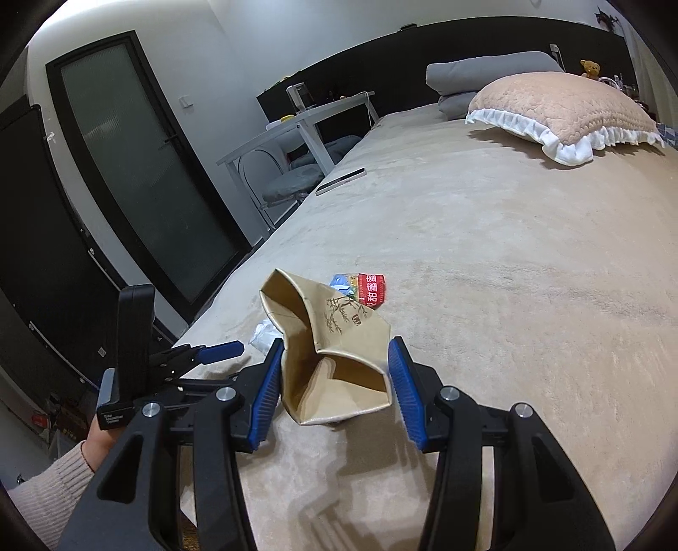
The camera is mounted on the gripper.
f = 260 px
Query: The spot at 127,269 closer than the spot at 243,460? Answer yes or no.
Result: no
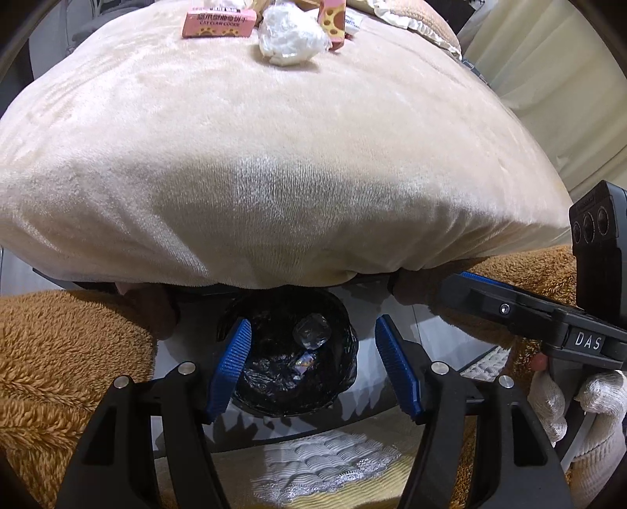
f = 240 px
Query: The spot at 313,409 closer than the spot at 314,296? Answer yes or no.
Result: yes
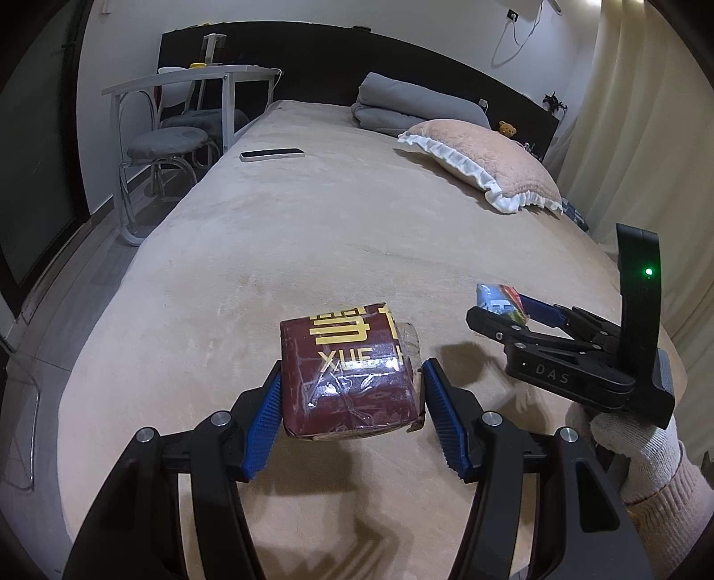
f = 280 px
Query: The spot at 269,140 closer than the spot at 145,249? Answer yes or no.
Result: no
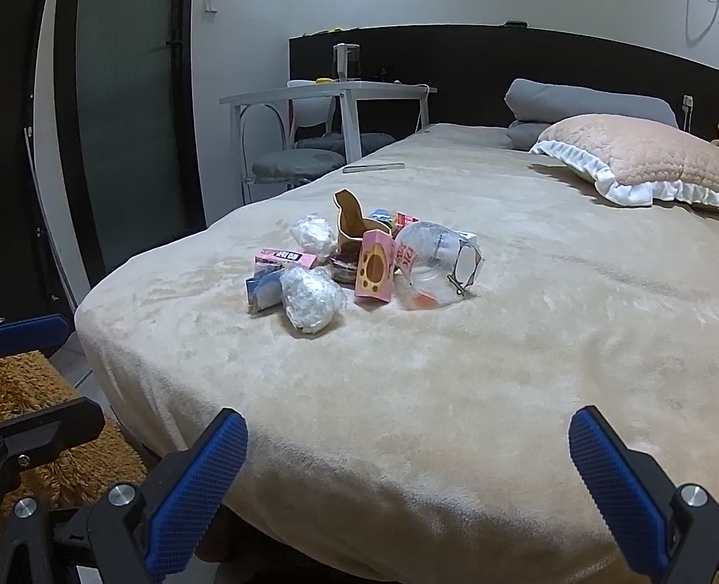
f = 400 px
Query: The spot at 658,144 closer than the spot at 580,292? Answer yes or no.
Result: no
